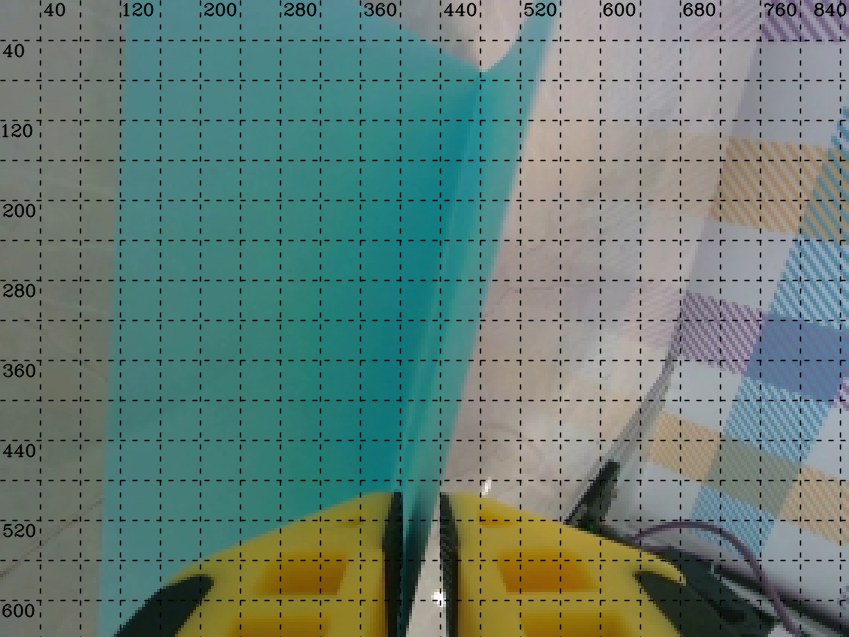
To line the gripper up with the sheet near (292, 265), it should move 2.8 centimeters left and 3.3 centimeters up.
